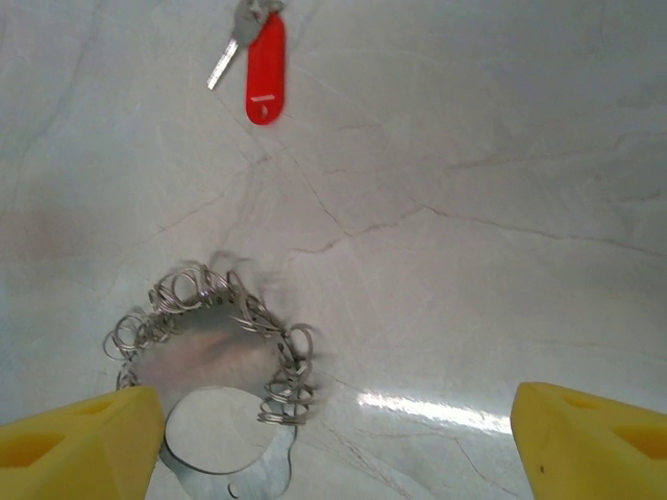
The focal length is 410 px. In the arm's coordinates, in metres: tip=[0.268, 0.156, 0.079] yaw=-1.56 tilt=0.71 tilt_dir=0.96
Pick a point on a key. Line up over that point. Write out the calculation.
Key: pixel (245, 26)
Going straight down, the gripper lands at: (444, 335)
Error right in the picture ≈ -0.093 m
Error up in the picture ≈ 0.133 m
Picture right, in the arm's axes = (cos(yaw), sin(yaw)) = (cos(-1.56), sin(-1.56)) = (0.011, -1.000)
Picture up, in the arm's axes = (-sin(yaw), cos(yaw)) = (1.000, 0.011)
Move = error right × picture right + error up × picture up = -0.093 × (0.011, -1.000) + 0.133 × (1.000, 0.011) = (0.132, 0.094) m
New position = tip + move = (0.268, 0.156) + (0.132, 0.094) = (0.400, 0.250) m
Distance to move = √(0.132² + 0.094²) = 0.162 m
Lined up before moving (within 0.02 m)? 0.162 ≥ 0.02, so no
